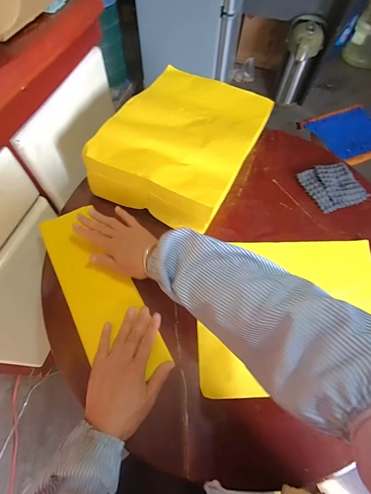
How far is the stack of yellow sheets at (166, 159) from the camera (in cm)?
55.1
